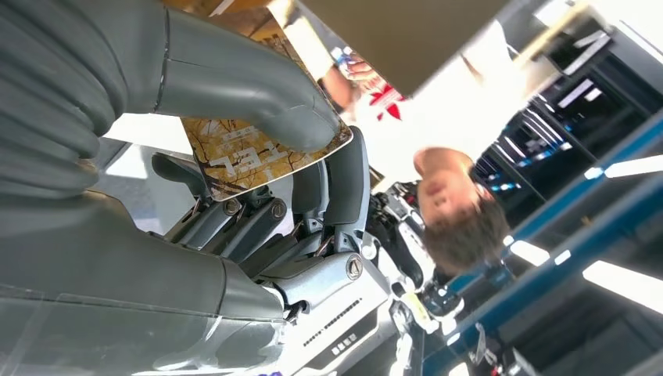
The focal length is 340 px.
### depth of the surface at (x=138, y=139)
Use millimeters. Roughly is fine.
463 millimetres

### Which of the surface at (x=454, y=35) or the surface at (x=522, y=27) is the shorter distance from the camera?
the surface at (x=454, y=35)

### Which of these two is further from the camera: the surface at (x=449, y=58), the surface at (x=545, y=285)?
the surface at (x=545, y=285)

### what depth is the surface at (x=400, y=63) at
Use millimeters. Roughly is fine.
323 millimetres

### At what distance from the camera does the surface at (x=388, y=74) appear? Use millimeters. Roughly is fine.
326 millimetres

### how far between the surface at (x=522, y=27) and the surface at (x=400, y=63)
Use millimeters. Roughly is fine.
2518 millimetres

